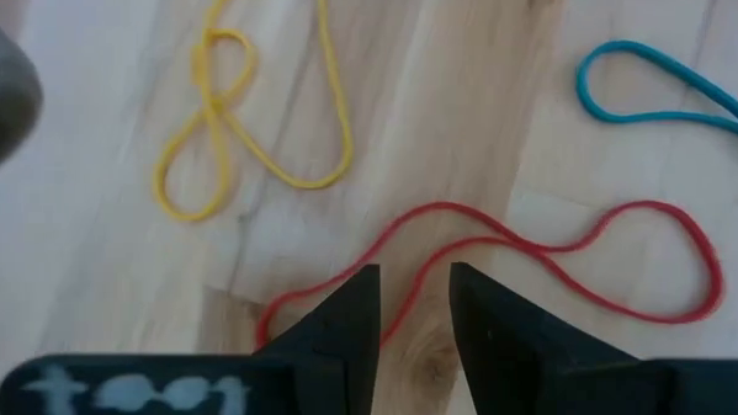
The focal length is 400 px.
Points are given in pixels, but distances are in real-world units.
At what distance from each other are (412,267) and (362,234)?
0.061ft

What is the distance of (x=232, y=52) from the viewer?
0.442ft

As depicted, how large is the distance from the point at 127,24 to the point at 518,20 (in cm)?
13.1

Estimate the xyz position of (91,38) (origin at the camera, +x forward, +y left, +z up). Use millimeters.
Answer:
(139, 95, 58)

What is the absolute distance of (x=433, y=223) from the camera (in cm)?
12.4

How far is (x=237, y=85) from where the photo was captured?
0.437ft

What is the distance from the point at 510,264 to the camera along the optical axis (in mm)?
121

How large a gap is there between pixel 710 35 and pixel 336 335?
148mm

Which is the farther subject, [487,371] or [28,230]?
[28,230]

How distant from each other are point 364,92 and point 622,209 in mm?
89

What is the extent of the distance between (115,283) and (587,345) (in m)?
0.135

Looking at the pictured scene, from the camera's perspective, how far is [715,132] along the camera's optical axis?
0.120 metres

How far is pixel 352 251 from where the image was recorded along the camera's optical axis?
12.5cm

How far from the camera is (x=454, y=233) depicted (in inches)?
4.86

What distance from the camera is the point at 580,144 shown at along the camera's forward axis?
4.83 inches

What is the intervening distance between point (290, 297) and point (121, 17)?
112 millimetres

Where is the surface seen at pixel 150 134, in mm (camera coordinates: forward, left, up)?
(134, 72, 24)

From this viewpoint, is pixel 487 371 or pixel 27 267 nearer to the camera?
pixel 487 371

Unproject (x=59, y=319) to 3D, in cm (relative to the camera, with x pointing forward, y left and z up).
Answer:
(13.1, 10.0, -3.6)

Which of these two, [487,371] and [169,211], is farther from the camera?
[169,211]

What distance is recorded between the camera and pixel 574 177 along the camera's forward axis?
12.2 centimetres
